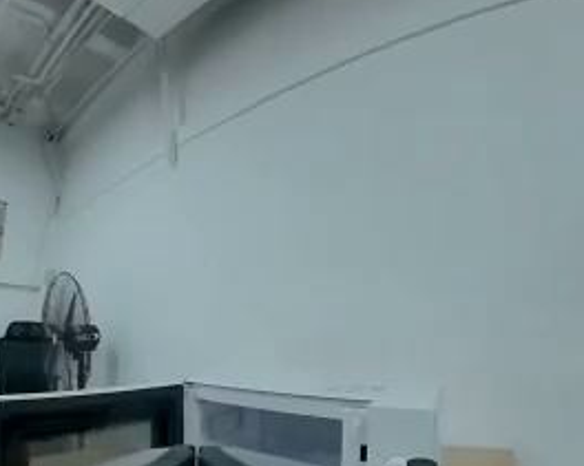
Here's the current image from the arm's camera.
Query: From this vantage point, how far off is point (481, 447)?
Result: 82.2 cm or so.
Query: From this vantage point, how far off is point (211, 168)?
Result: 162.2 cm or so.
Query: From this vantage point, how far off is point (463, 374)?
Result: 91.2 cm or so.
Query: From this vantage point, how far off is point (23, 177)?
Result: 238.7 cm or so.
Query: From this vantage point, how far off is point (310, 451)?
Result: 67.6 cm or so.
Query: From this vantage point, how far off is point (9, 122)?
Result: 232.2 cm or so.
